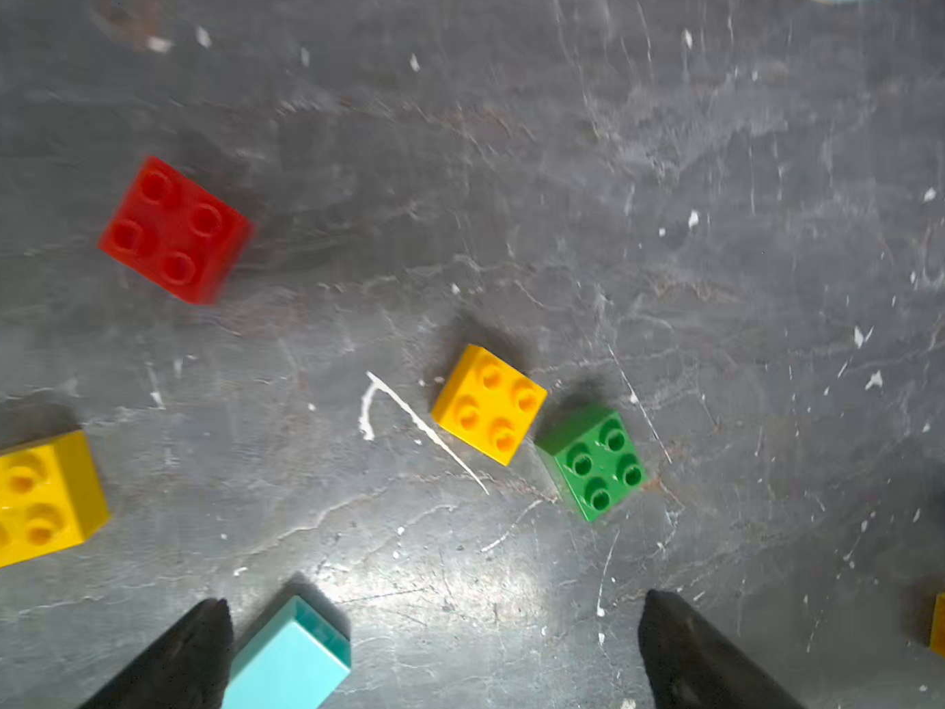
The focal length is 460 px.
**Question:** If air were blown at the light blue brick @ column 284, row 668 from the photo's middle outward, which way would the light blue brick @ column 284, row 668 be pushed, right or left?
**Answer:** left

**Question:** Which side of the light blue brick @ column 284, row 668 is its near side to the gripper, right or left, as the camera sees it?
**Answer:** right

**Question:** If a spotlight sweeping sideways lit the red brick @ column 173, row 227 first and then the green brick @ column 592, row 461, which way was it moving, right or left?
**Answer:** right

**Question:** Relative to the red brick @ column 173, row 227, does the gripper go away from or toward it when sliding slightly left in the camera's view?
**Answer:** toward

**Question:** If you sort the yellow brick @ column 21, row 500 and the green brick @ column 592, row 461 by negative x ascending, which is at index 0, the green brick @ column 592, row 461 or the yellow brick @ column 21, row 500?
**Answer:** the green brick

